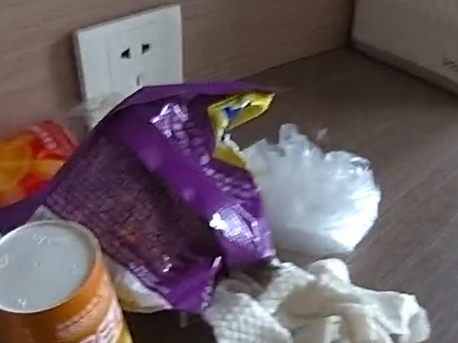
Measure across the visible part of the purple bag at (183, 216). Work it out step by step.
Physical size ~ 7.9 cm
Endpoints: (102, 120), (229, 271)
Size in the image = sqrt((229 - 102)**2 + (271 - 120)**2) = 197 px
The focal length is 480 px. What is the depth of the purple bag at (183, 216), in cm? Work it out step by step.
Distance = focal length * physical size / size in the image = 480 * 7.9 / 197 = 19.2 cm
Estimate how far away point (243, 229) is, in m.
0.19
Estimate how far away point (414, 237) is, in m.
0.26
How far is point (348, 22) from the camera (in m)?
0.46
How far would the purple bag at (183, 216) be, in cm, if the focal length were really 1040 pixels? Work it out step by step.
Distance = focal length * physical size / size in the image = 1040 * 7.9 / 197 = 41.7 cm
